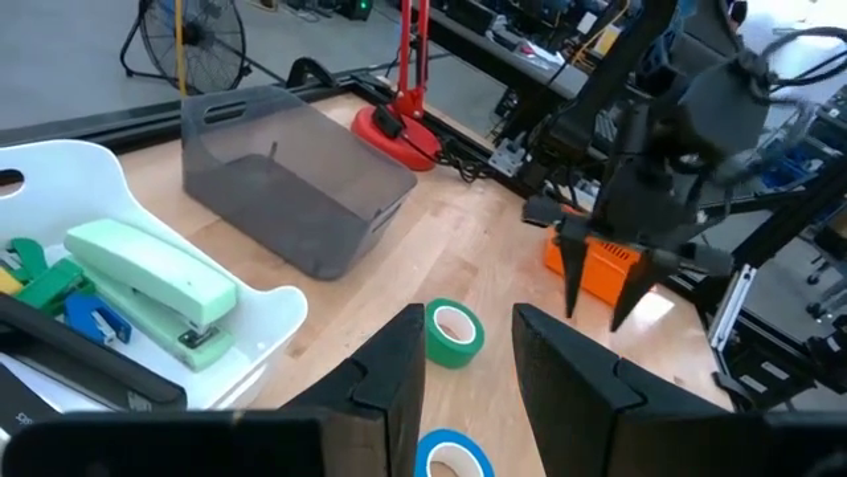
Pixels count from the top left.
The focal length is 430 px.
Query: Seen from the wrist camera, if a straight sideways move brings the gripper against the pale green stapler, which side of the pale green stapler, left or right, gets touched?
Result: right
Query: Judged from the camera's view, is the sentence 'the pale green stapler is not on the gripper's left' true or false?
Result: false
